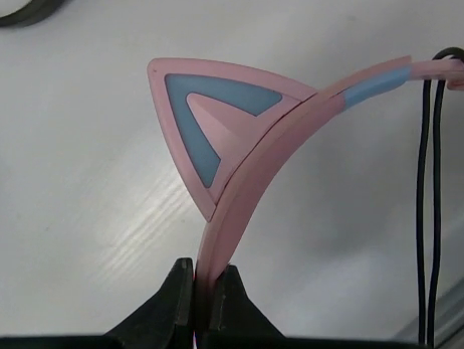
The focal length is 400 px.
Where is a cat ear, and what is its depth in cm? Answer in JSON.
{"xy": [217, 108], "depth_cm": 12.2}
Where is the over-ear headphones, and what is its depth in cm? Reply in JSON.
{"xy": [235, 122], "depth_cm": 12.3}
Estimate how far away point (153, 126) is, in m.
0.290
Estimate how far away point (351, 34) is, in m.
0.267
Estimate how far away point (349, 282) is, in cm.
30.7
